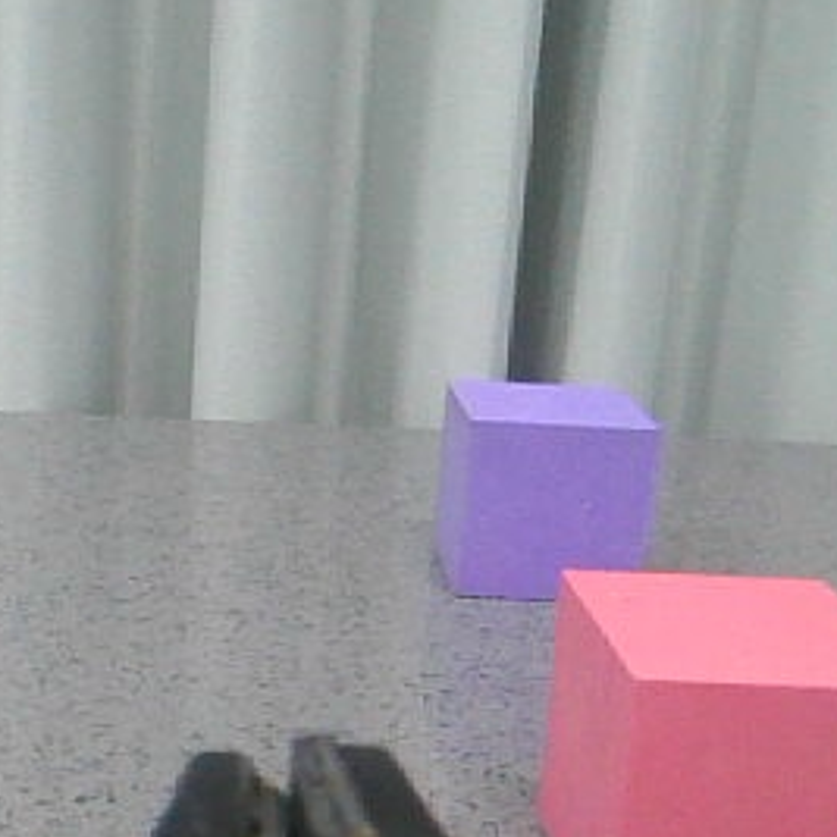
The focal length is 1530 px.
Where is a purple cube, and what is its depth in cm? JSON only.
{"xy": [547, 462], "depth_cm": 49.1}
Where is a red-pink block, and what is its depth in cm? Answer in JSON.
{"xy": [741, 741], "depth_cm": 29.4}
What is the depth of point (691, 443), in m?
0.724
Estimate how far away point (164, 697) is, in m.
0.414
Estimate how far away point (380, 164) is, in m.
0.719
